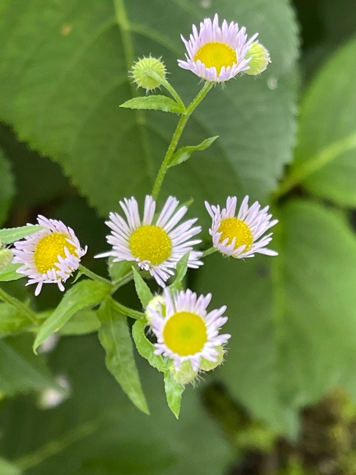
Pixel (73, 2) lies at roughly 17 cm from the camera.
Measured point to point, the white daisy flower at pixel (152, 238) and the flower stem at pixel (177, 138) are 2 cm apart.
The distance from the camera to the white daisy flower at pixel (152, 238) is 13 cm.
